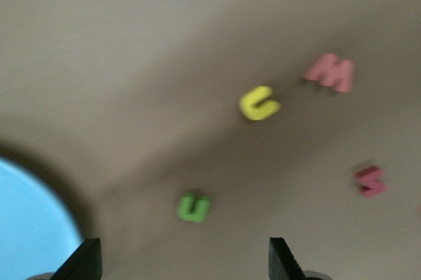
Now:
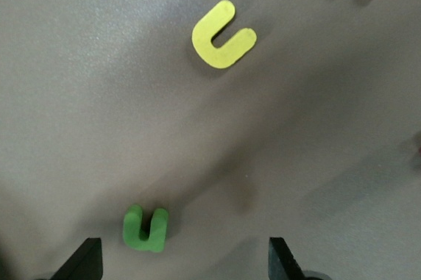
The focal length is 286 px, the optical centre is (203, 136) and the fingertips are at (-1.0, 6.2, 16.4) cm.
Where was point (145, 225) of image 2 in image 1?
[193, 204]
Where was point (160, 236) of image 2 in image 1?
[201, 212]
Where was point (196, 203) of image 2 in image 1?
[226, 194]
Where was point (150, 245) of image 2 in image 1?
[193, 218]
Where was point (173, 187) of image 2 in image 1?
[214, 183]
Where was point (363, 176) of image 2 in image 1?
[323, 189]
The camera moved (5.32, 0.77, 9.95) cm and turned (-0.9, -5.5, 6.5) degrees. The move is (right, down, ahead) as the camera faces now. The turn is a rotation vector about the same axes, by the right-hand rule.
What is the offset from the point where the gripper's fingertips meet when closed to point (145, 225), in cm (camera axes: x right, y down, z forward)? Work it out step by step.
In image 1: (193, 204)
Lens distortion: small
Without the rotation = (193, 204) rotated by (0.9, 5.5, -6.5) degrees = (228, 199)
Disparity in x = 228 - 145 = 83 px
Pixels from centre = 228 - 203 = 25 px
Depth = (focal length * move right - pixels from centre * move ahead) / disparity = (286 * 5.32 - 25 * 9.95) / 83 = (1521.52 - 248.75) / 83 = 1272.77 / 83 = 15.3 cm
Right of the camera = (x - centre x) * depth / focal length = (145 - 203) * 15.3 / 286 = -3.1 cm
Down from the camera = (y - centre y) * depth / focal length = (225 - 136) * 15.3 / 286 = 4.8 cm
Offset = (right, down, depth) - fingertips = (-3.1, 4.8, 15.3) - (-1.0, 6.2, 16.4) = (-2.1, -1.4, -1.1) cm
Would the fingertips close on that exact spot? maybe
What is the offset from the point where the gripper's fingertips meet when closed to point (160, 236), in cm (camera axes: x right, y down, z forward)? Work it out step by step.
In image 1: (201, 212)
Lens distortion: small
Without the rotation = (201, 212) rotated by (0.9, 5.5, -6.5) degrees = (237, 206)
Disparity in x = 237 - 160 = 77 px
Pixels from centre = 237 - 203 = 34 px
Depth = (focal length * move right - pixels from centre * move ahead) / disparity = (286 * 5.32 - 34 * 9.95) / 77 = (1521.52 - 338.3) / 77 = 1183.22 / 77 = 15.4 cm
Right of the camera = (x - centre x) * depth / focal length = (160 - 203) * 15.4 / 286 = -2.3 cm
Down from the camera = (y - centre y) * depth / focal length = (236 - 136) * 15.4 / 286 = 5.4 cm
Offset = (right, down, depth) - fingertips = (-2.3, 5.4, 15.4) - (-1.0, 6.2, 16.4) = (-1.3, -0.8, -1.0) cm
Would the fingertips close on that exact spot? yes
